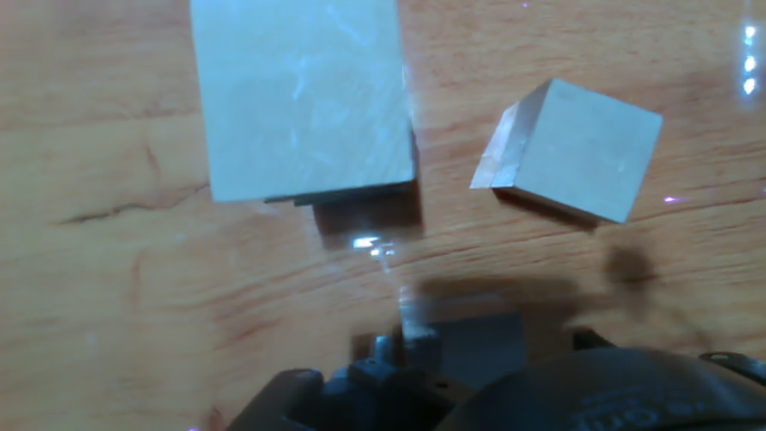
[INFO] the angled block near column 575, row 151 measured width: 2 inches
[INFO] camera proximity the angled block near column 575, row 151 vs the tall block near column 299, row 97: the tall block
